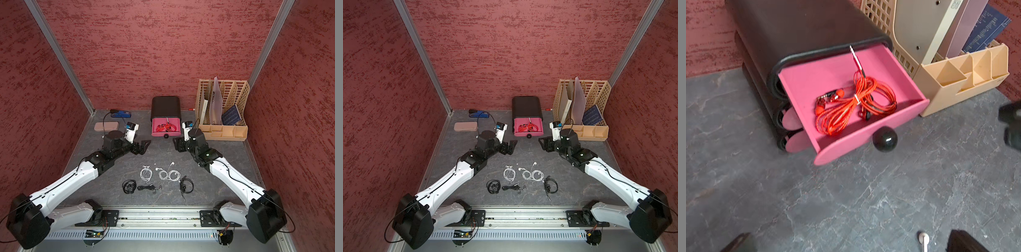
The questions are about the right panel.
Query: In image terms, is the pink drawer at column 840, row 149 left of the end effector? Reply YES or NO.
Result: YES
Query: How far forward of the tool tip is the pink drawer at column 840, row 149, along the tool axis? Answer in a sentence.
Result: The forward offset of the pink drawer at column 840, row 149 from the gripper's fingertips along the approach axis is 13.1 cm.
